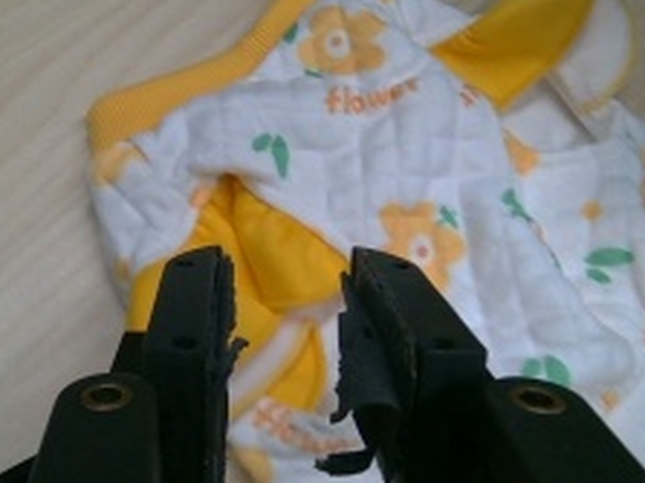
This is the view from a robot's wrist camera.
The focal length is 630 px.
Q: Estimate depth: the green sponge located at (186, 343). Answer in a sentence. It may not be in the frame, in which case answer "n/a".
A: n/a
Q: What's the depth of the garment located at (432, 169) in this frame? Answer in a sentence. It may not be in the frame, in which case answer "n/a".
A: The estimated depth of the garment located at (432, 169) from the camera is 19.7 centimetres.
